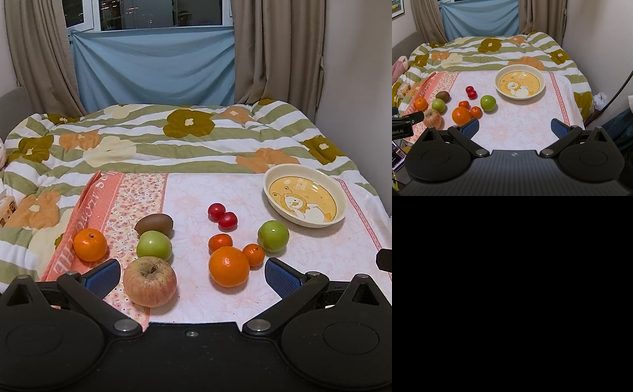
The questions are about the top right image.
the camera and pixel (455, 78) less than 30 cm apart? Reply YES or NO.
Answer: NO
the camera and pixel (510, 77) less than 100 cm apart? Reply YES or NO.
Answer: YES
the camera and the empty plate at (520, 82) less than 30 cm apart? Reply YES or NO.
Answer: NO
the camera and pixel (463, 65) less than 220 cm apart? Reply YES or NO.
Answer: YES
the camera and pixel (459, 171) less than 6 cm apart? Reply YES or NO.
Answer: YES
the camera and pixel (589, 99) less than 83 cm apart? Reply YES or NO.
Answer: YES
